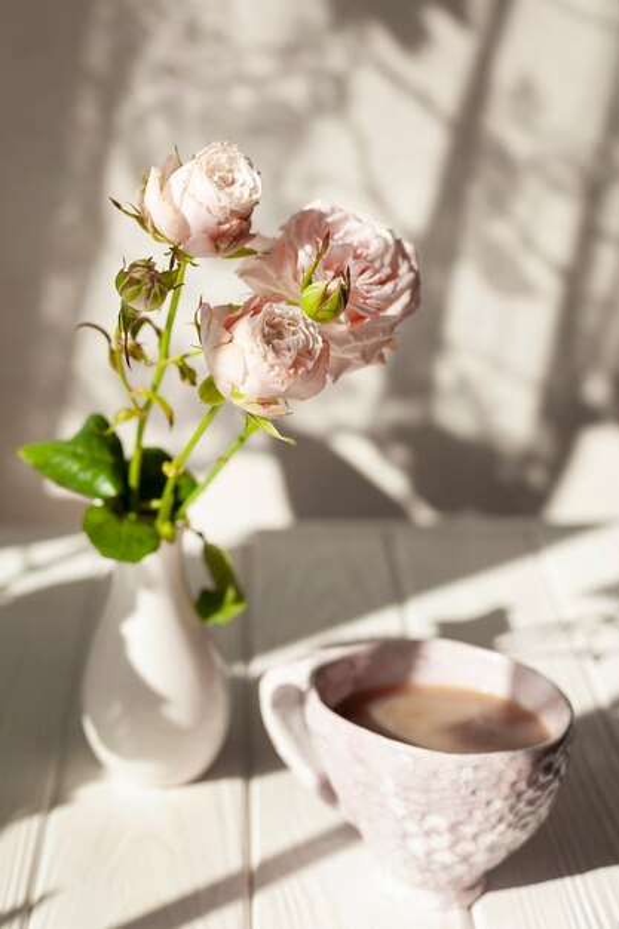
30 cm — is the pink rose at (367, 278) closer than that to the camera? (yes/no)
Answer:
no
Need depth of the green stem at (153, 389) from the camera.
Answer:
approx. 82.1 cm
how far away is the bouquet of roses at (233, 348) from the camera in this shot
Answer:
approx. 73.6 cm
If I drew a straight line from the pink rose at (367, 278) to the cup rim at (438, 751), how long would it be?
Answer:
approx. 18.7 cm
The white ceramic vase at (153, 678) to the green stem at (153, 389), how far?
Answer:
approx. 13.2 cm
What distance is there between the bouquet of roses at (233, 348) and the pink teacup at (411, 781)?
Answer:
approx. 18.2 cm
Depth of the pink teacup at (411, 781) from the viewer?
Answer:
approx. 76.8 cm
